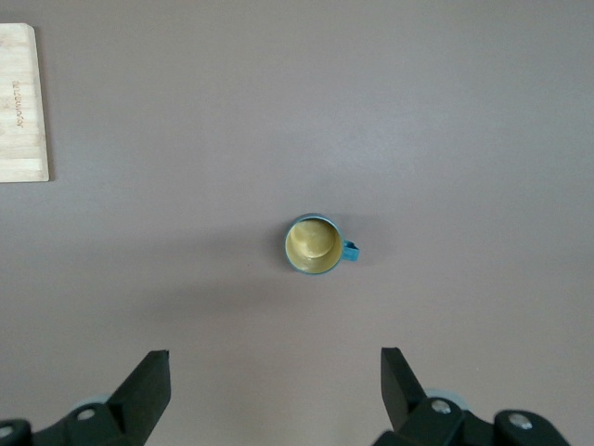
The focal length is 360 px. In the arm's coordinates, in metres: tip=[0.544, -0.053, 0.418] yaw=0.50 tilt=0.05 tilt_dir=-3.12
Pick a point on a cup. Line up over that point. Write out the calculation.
Cup: at (316, 246)
Spot straight below the gripper: (301, 237)
Error right in the image ≈ 0.025 m
Error up in the image ≈ -0.015 m
Image right, in the arm's axes = (cos(yaw), sin(yaw)) = (cos(0.50), sin(0.50)) = (0.878, 0.479)
Image up, in the arm's axes = (-sin(yaw), cos(yaw)) = (-0.479, 0.878)
Move = error right × image right + error up × image up = 0.025 × (0.878, 0.479) + (-0.015) × (-0.479, 0.878) = (0.029, -0.001) m
Goal = tip + move = (0.544, -0.053) + (0.029, -0.001) = (0.573, -0.054) m
Distance to move = √(0.029² + (-0.001)²) = 0.029 m
Lined up before moving (within 0.02 m)? 0.029 ≥ 0.02, so no
